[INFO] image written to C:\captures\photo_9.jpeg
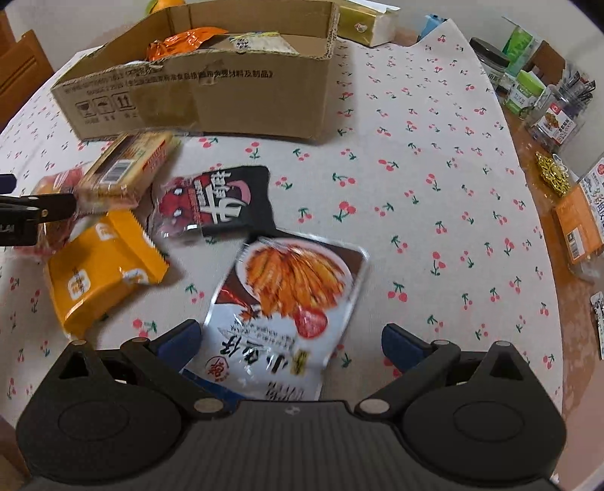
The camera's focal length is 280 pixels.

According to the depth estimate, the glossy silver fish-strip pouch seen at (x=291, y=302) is 15.9 cm from the camera.
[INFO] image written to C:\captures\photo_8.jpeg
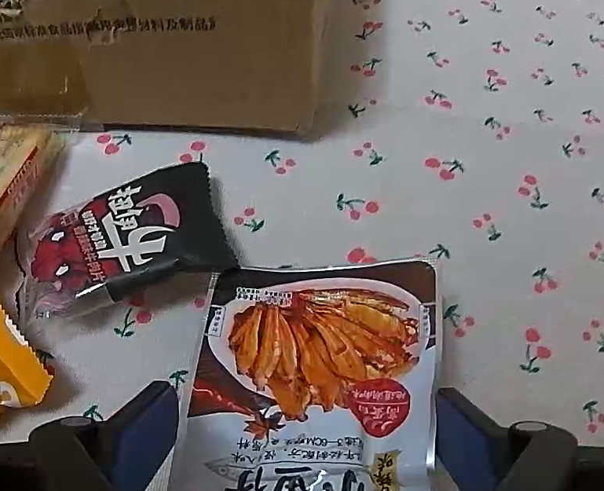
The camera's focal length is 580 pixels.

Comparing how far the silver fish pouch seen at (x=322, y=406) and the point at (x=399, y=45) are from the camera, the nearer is the silver fish pouch seen at (x=322, y=406).
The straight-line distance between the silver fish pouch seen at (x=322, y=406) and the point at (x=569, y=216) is 15.7 cm.
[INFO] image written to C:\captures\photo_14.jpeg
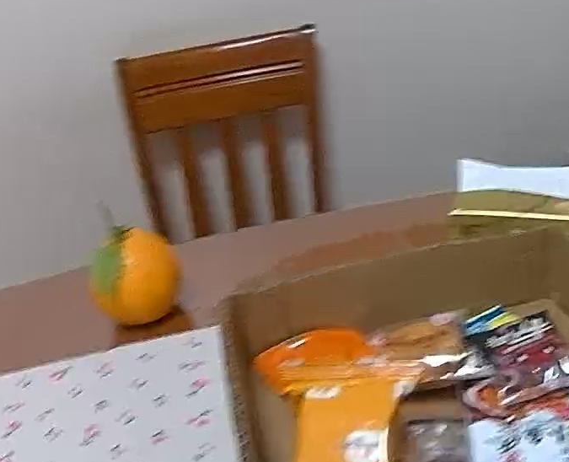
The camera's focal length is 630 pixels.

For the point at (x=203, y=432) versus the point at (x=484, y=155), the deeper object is the point at (x=484, y=155).
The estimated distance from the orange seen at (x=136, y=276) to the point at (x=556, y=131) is 122.4 cm.
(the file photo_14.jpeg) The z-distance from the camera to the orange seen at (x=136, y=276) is 50.9 cm.
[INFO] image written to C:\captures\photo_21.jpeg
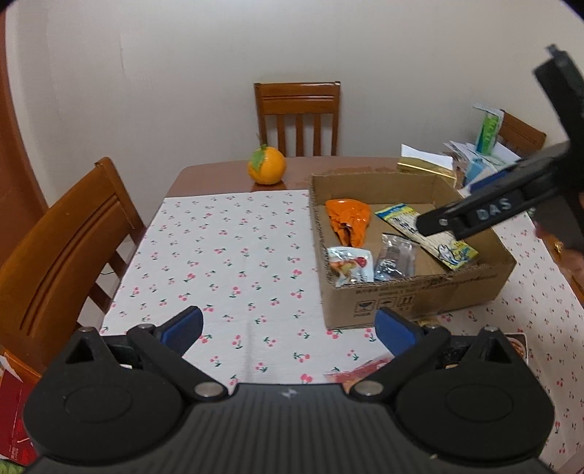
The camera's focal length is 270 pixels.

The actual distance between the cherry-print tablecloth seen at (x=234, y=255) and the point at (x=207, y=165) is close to 37.0 cm.
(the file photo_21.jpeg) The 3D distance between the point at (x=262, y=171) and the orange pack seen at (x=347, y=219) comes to 21.9 cm.
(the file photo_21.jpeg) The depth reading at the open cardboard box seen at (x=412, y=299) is 27.0 cm.
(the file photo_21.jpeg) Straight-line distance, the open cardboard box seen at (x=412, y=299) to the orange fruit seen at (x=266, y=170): 37.7 cm.
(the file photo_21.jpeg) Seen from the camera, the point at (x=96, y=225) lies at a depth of 40.4 cm.
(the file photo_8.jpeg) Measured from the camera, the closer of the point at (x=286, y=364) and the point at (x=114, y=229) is the point at (x=286, y=364).
